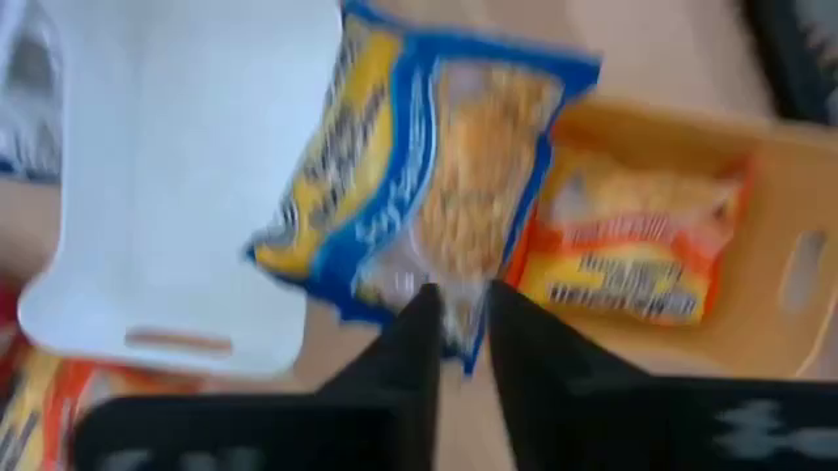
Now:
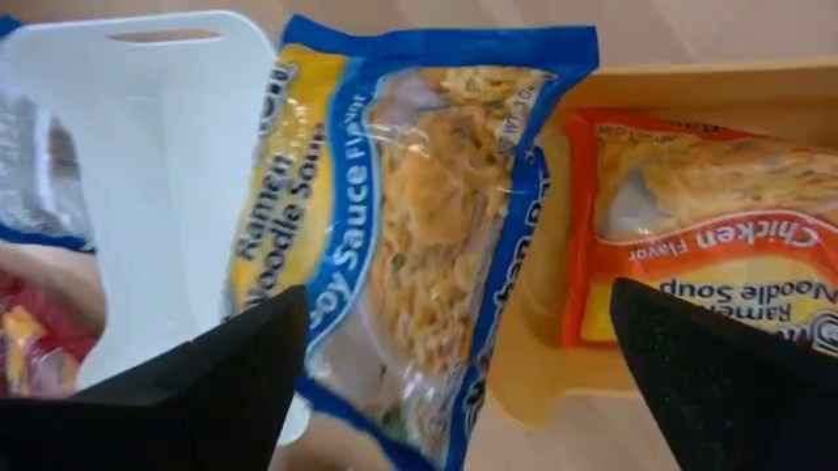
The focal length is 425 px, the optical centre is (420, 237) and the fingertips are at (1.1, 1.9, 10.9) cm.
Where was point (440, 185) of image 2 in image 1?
[490, 143]
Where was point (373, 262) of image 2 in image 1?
[425, 196]
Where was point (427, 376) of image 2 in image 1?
[466, 282]
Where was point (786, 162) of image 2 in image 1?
[665, 182]
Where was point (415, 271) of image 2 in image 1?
[459, 208]
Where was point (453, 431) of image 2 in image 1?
[478, 327]
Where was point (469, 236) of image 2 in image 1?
[504, 188]
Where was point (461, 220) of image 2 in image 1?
[500, 176]
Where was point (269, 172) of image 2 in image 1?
[337, 114]
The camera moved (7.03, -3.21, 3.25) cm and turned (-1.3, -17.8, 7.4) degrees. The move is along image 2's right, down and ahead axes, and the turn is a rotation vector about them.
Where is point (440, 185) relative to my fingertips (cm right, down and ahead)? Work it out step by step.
Match in image 1: (490, 143)
Lens distortion: small
With the camera's turn undone = (490, 143) rotated by (1.3, 17.8, -7.4) degrees = (623, 104)
Disparity in x = 623 − 440 = 183 px
Pixels from centre = 623 − 420 = 203 px
Depth = (focal length × move right − pixels from centre × move ahead) / disparity = (425 × 7.03 − 203 × 3.25) / 183 = (2987.75 − 659.75) / 183 = 2328 / 183 = 12.7 cm
Right of the camera = (x − centre x) × depth / focal length = (440 − 420) × 12.7 / 425 = 0.6 cm
Down from the camera = (y − centre y) × depth / focal length = (185 − 237) × 12.7 / 425 = -1.6 cm
From the fingertips = (right, down, depth) − fingertips = (0.6, -1.6, 12.7) − (1.1, 1.9, 10.9) = (-0.5, -3.5, 1.8) cm
Between the fingers? no
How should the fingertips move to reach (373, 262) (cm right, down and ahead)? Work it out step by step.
Match in image 1: (425, 196)
Lens distortion: small
With the camera's turn undone = (425, 196) rotated by (1.3, 17.8, -7.4) degrees = (555, 175)
Disparity in x = 555 − 373 = 182 px
Pixels from centre = 555 − 420 = 135 px
Depth = (focal length × move right − pixels from centre × move ahead) / disparity = (425 × 7.03 − 135 × 3.25) / 182 = (2987.75 − 438.75) / 182 = 2549 / 182 = 14.0 cm
Right of the camera = (x − centre x) × depth / focal length = (373 − 420) × 14.0 / 425 = -1.5 cm
Down from the camera = (y − centre y) × depth / focal length = (262 − 237) × 14.0 / 425 = 0.8 cm
From the fingertips = (right, down, depth) − fingertips = (-1.5, 0.8, 14.0) − (1.1, 1.9, 10.9) = (-2.6, -1.1, 3.1) cm
Between the fingers? no
